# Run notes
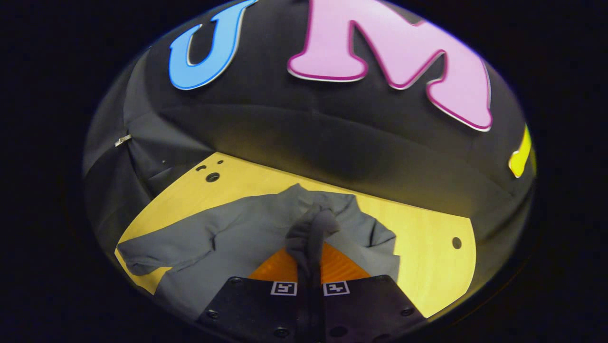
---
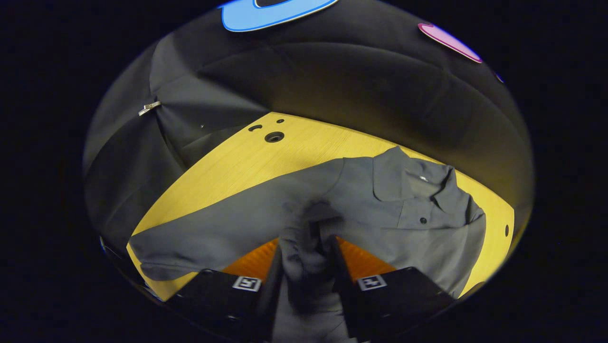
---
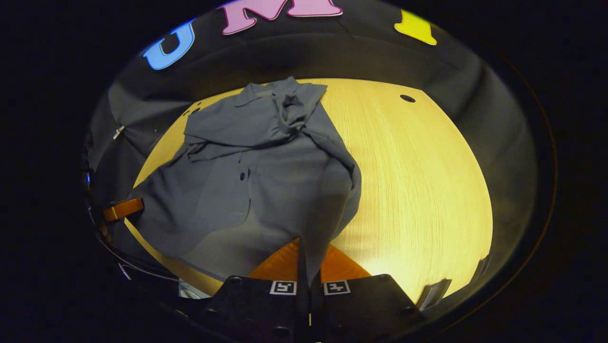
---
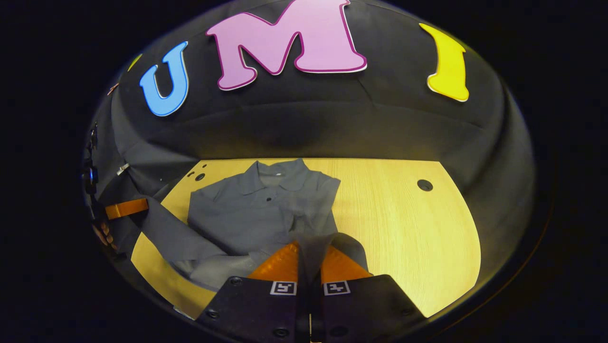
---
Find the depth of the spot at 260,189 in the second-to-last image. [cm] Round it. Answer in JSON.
{"value_cm": 23}

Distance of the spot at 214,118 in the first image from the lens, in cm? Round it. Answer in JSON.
{"value_cm": 34}

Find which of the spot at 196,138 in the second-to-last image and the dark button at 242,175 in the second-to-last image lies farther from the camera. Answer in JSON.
{"value": "spot at 196,138 in the second-to-last image"}

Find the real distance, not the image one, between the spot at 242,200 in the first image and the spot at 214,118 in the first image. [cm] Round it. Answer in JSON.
{"value_cm": 27}

